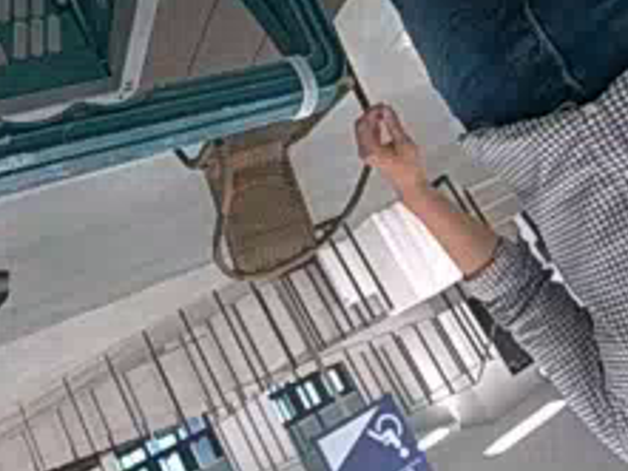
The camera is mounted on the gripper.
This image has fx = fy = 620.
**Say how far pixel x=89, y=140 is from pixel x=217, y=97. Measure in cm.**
3.6cm.

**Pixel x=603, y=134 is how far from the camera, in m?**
0.724m.

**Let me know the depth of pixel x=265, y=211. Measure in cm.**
199.9cm.

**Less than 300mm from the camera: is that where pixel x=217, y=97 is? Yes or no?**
Yes.

